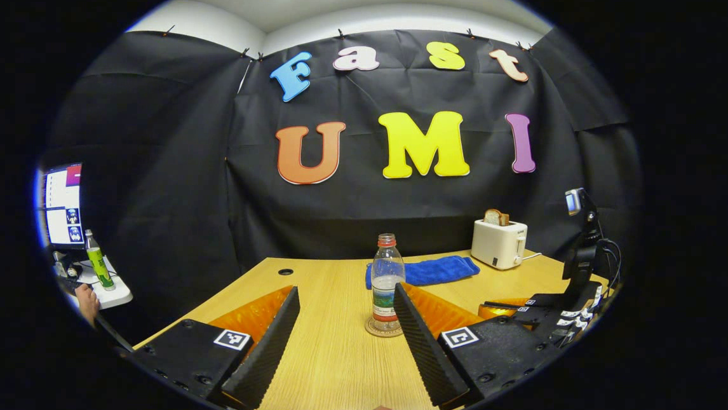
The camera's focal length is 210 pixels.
Input: Which one is closer to the lens, the spot at (314, 169) or the spot at (316, 338), in this image?
Output: spot at (316, 338)
Input: Which one is closer to the lens, the spot at (222, 326) or the spot at (316, 131), in this image?
Output: spot at (222, 326)
Input: What is the distance between the camera and the spot at (392, 100)? [cm]
Output: 69.5
Input: Along the viewing direction, how far away is the spot at (259, 258)? [cm]
Output: 74.5
Input: What is the direct line distance between the spot at (392, 100) and the spot at (295, 222)? [cm]
Output: 66.8
